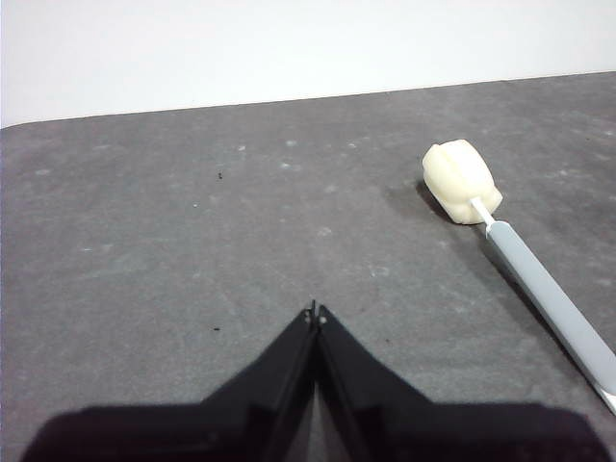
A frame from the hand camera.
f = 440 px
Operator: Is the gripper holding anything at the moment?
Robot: No, nothing visible.
Operator: Depth comparison between point x=36, y=38 and the brush at x=521, y=259: which is farther?
Robot: point x=36, y=38
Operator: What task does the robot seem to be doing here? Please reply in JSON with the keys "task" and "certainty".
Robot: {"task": "possibly approaching a long-handled tool to pick it up", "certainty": "low"}
Operator: is point x=209, y=257 further away than 30 in from cam
Robot: no
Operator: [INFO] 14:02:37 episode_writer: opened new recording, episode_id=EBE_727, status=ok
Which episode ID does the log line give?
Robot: It's EBE_727.
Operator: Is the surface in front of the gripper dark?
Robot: Yes, the surface is a dark grey.
Operator: Depth to point x=306, y=400, please. Measure in inches.
Robot: 4.5 in
